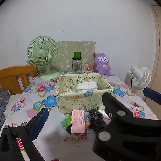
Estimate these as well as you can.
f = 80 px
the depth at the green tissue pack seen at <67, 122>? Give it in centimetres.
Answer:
20.8 centimetres
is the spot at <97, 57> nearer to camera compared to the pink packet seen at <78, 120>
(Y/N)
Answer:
N
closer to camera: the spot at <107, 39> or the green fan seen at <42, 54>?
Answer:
the green fan seen at <42, 54>
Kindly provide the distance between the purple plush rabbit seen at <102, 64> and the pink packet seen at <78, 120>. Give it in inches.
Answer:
20.3 inches
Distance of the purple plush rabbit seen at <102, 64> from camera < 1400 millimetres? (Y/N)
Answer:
Y
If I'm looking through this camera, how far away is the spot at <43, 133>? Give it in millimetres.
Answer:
180 millimetres
